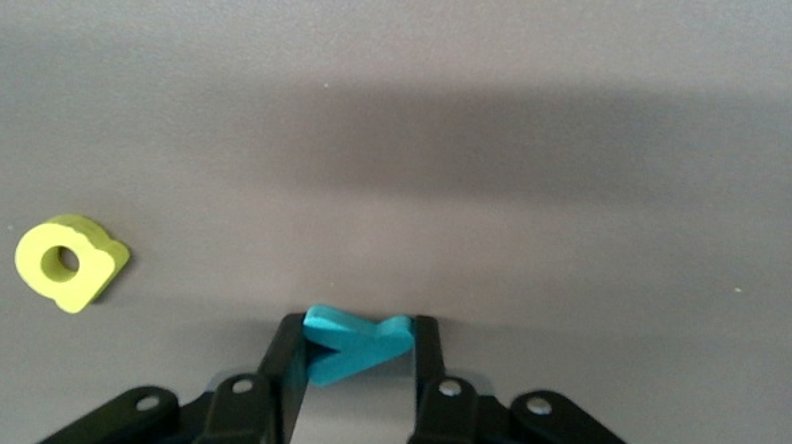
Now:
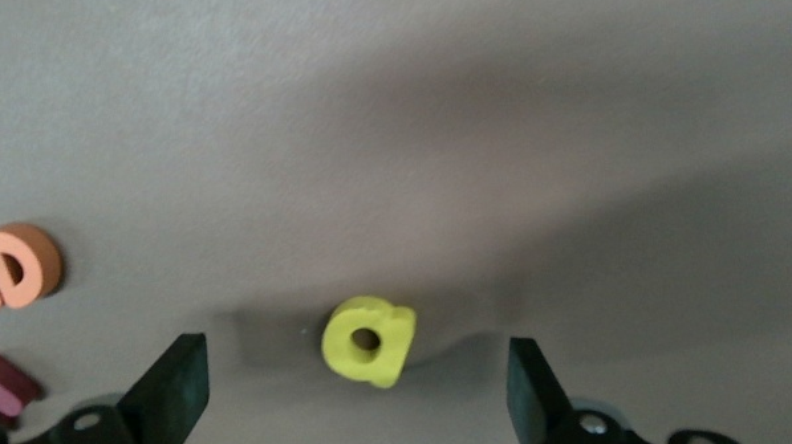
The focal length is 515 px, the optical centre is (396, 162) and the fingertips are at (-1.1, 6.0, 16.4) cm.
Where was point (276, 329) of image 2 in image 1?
out of view
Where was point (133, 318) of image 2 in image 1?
out of view
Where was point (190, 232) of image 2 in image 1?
out of view
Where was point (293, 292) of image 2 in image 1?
[13, 185]
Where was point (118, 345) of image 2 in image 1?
out of view
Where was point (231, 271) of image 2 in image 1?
out of view
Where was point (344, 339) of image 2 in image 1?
[42, 251]
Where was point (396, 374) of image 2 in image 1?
[84, 302]
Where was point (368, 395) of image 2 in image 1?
[55, 313]
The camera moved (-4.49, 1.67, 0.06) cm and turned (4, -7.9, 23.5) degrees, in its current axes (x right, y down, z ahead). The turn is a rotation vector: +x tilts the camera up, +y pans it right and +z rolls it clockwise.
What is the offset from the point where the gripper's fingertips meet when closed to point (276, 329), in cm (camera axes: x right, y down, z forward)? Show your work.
Same point in image 1: out of view, so can't triangulate
Estimated depth: about 16.1 cm
Right of the camera = (x - centre x) * depth / focal length = (276 - 396) * 16.1 / 515 = -3.8 cm
Down from the camera = (y - centre y) * depth / focal length = (329 - 162) * 16.1 / 515 = 5.2 cm
From the fingertips = (right, down, depth) - fingertips = (-3.8, 5.2, 16.1) - (-1.1, 6.0, 16.4) = (-2.7, -0.8, -0.3) cm
Between the fingers? maybe
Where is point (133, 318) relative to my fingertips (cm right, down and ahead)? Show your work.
Same point in image 1: out of view, so can't triangulate
Estimated depth: about 16.3 cm
Right of the camera = (x - centre x) * depth / focal length = (133 - 396) * 16.3 / 515 = -8.3 cm
Down from the camera = (y - centre y) * depth / focal length = (318 - 162) * 16.3 / 515 = 4.9 cm
From the fingertips = (right, down, depth) - fingertips = (-8.3, 4.9, 16.3) - (-1.1, 6.0, 16.4) = (-7.2, -1.1, -0.1) cm
Between the fingers? no
